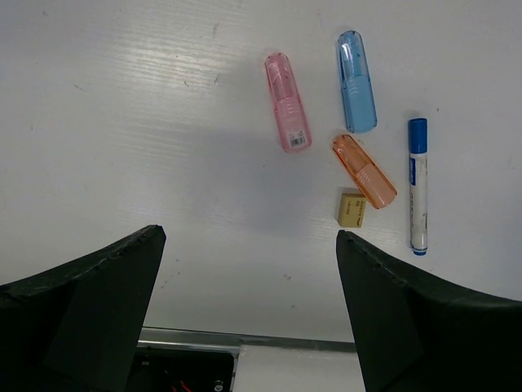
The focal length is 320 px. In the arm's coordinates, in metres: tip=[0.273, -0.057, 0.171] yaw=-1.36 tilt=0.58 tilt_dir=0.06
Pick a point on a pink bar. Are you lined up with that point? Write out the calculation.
Pink bar: pixel (290, 118)
Spot straight below the gripper: (238, 165)
Gap right in the image ≈ 0.046 m
Gap up in the image ≈ 0.043 m
Image right, in the arm's axes = (cos(yaw), sin(yaw)) = (cos(-1.36), sin(-1.36)) = (0.209, -0.978)
Image up, in the arm's axes = (-sin(yaw), cos(yaw)) = (0.978, 0.209)
Move = gap right · image right + gap up · image up = 0.046 · (0.209, -0.978) + 0.043 · (0.978, 0.209) = (0.052, -0.036) m
Goal = tip + move = (0.273, -0.057) + (0.052, -0.036) = (0.325, -0.093) m
Length of the move = √(0.052² + (-0.036)²) = 0.063 m
Lined up (within 0.02 m)? 0.063 ≥ 0.02, so no
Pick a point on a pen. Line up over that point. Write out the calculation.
Pen: pixel (418, 126)
Spot straight below the gripper: (238, 165)
Gap right in the image ≈ 0.164 m
Gap up in the image ≈ 0.037 m
Image right, in the arm's axes = (cos(yaw), sin(yaw)) = (cos(-1.36), sin(-1.36)) = (0.209, -0.978)
Image up, in the arm's axes = (-sin(yaw), cos(yaw)) = (0.978, 0.209)
Move = gap right · image right + gap up · image up = 0.164 · (0.209, -0.978) + 0.037 · (0.978, 0.209) = (0.070, -0.153) m
Goal = tip + move = (0.273, -0.057) + (0.070, -0.153) = (0.343, -0.210) m
Length of the move = √(0.070² + (-0.153)²) = 0.168 m
Lined up before moving (within 0.02 m)? 0.168 ≥ 0.02, so no
